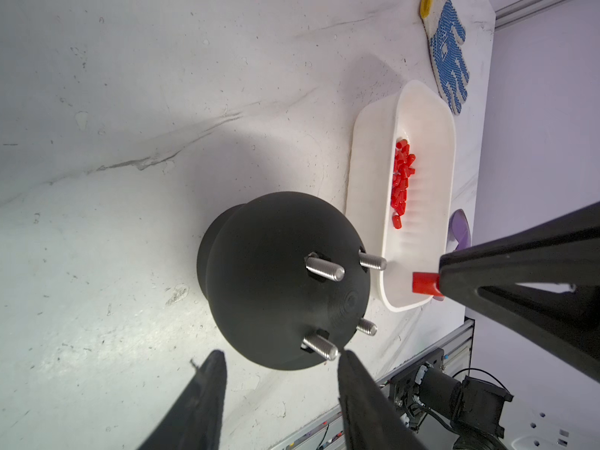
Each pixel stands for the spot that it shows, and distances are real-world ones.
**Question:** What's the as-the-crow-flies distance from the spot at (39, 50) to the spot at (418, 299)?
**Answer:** roughly 41 cm

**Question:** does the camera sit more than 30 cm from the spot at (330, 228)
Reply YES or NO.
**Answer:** NO

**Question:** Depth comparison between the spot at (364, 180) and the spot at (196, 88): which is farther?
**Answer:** Looks like the spot at (364, 180).

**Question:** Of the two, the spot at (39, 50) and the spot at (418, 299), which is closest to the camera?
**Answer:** The spot at (39, 50) is closest.

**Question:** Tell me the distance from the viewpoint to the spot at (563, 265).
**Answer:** I'd say 10 cm.

